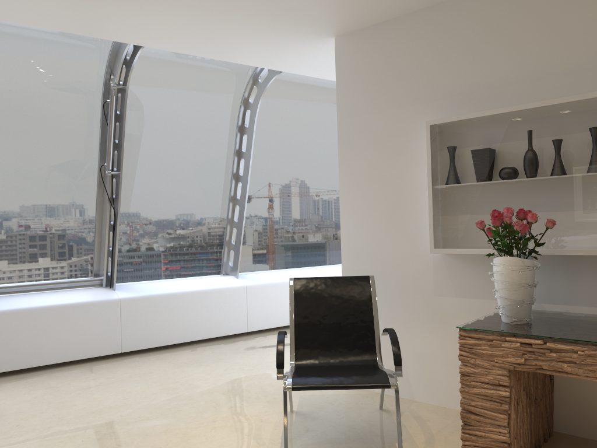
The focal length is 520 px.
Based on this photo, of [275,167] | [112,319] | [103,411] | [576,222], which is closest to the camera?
[576,222]

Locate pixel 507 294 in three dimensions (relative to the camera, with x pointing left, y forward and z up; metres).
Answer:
(-1.15, 2.86, -0.39)

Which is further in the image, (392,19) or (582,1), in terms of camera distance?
(392,19)

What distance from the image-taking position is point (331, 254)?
7795 mm

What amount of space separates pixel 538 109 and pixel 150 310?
432 cm

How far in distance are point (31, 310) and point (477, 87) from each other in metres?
4.44

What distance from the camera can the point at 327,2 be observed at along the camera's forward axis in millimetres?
3633

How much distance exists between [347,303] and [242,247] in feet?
11.0

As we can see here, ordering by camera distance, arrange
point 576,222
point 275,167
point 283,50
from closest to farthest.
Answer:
point 576,222 → point 283,50 → point 275,167

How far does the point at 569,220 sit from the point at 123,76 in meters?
4.37

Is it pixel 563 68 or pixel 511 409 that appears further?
pixel 563 68

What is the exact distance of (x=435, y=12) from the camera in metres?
3.72

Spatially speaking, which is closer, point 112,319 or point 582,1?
point 582,1

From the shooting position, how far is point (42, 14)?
3693 millimetres

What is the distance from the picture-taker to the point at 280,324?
666cm

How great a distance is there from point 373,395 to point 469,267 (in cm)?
127

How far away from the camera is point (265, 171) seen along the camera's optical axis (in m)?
6.74

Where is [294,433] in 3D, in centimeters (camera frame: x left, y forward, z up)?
(3, 333, -135)

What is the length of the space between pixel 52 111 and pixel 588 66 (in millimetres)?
4657

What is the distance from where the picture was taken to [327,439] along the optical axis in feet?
10.6

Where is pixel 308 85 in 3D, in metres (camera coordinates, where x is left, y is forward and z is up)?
(-0.12, 6.52, 1.75)

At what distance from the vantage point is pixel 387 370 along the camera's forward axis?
3226mm

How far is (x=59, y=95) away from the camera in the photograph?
514cm
